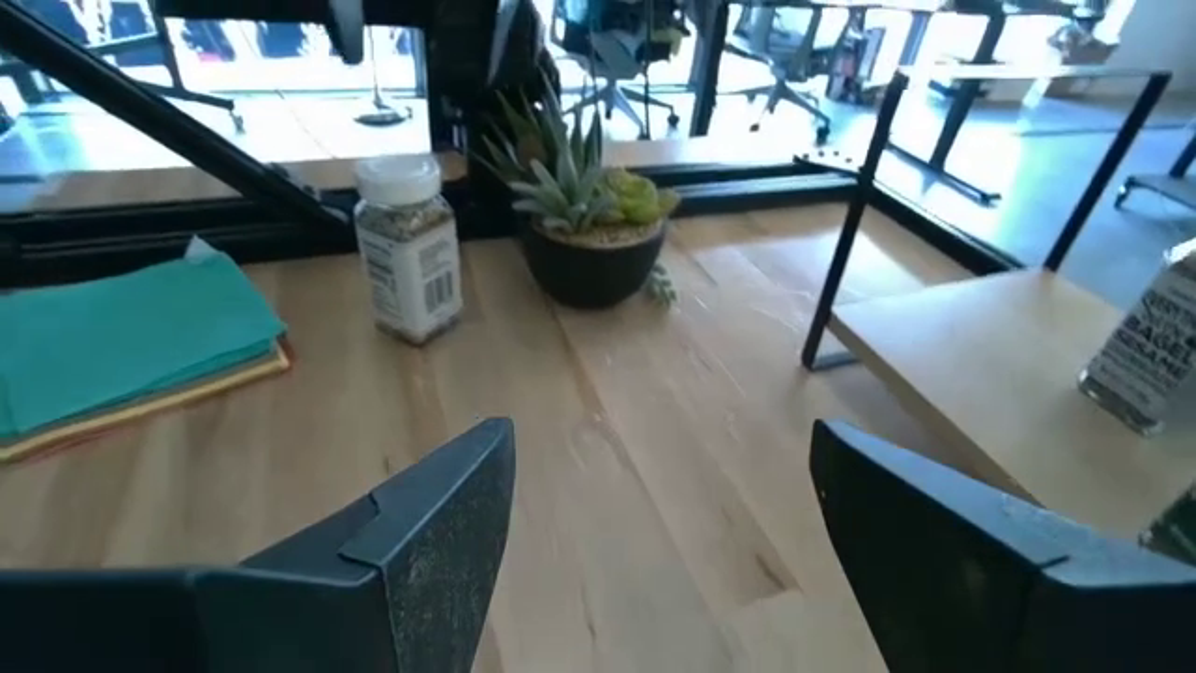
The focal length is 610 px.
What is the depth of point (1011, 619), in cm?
6.0
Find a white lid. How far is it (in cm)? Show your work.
Location: (400, 176)
Edge pixels: (357, 180), (440, 180)
Apparent span = 440 - 357 = 83 px
Physical span ~ 4.2 cm
Distance = focal length * physical span / apparent span = 610 * 4.2 / 83 = 30.9 cm
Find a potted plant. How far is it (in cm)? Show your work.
Location: (595, 212)
Edge pixels: (543, 102), (631, 291)
Apparent span = sqrt((631 - 543)**2 + (291 - 102)**2) = 208 px
Physical span ~ 13.4 cm
Distance = focal length * physical span / apparent span = 610 * 13.4 / 208 = 39.3 cm
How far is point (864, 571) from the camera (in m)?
0.088
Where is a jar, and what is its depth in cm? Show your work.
Location: (404, 221)
Edge pixels: (397, 156), (420, 343)
Apparent span = sqrt((420 - 397)**2 + (343 - 156)**2) = 188 px
Physical span ~ 10.9 cm
Distance = focal length * physical span / apparent span = 610 * 10.9 / 188 = 35.4 cm
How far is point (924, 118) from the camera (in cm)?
345.0
